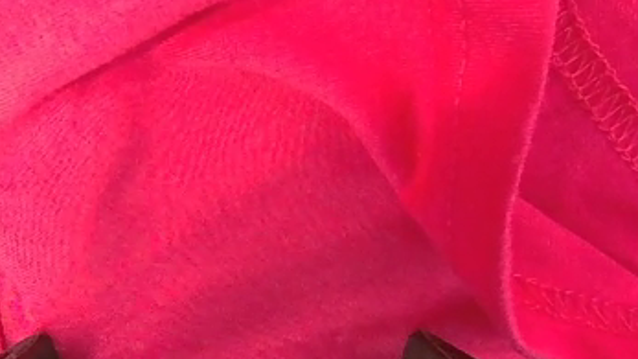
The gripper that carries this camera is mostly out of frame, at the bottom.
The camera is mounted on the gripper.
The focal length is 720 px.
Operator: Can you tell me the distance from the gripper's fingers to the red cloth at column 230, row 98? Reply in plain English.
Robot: Around 54 millimetres to the red cloth.
